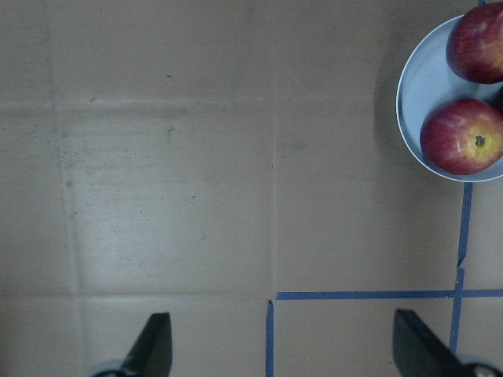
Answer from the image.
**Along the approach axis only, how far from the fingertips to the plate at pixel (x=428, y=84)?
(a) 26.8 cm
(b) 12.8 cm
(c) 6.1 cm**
a

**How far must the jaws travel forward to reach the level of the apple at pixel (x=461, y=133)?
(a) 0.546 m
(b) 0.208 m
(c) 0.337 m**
b

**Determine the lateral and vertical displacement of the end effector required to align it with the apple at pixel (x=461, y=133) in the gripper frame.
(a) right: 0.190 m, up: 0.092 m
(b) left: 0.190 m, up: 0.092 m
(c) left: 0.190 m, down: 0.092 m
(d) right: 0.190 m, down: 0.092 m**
a

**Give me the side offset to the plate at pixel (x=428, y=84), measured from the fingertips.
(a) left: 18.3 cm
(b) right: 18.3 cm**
b

